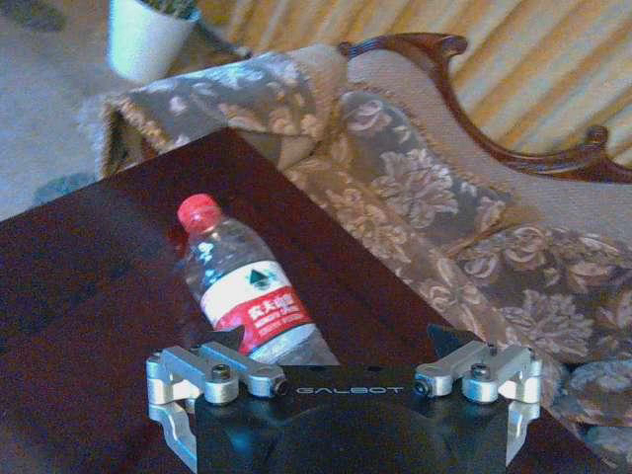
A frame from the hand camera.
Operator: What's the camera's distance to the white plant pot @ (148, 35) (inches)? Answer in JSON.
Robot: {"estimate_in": 60.2}
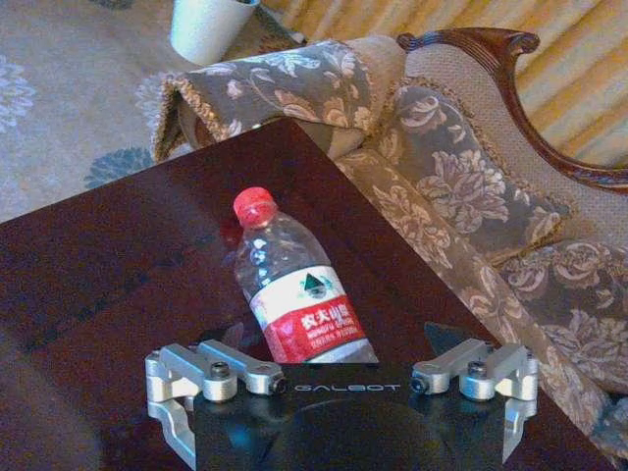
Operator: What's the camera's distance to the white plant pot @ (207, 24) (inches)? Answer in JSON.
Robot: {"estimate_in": 61.6}
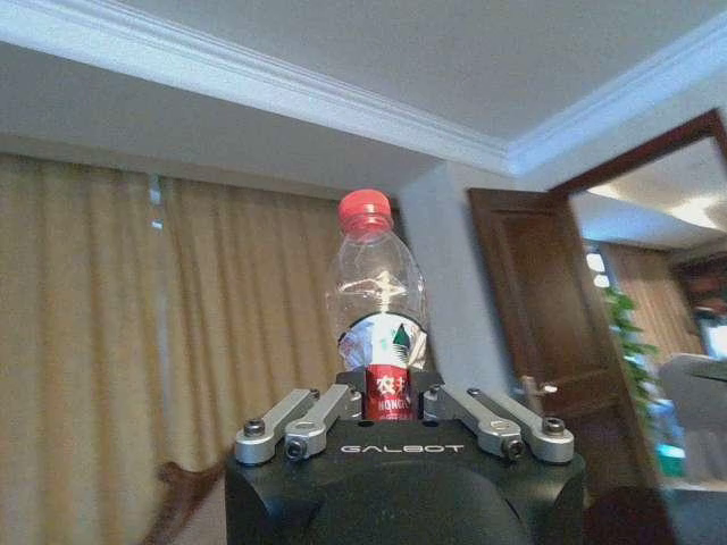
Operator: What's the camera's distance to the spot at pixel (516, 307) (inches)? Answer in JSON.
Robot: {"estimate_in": 89.0}
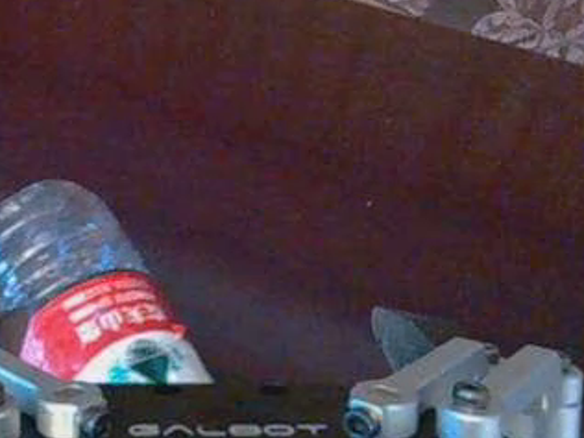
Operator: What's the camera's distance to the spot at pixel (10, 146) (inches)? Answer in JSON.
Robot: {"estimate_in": 15.6}
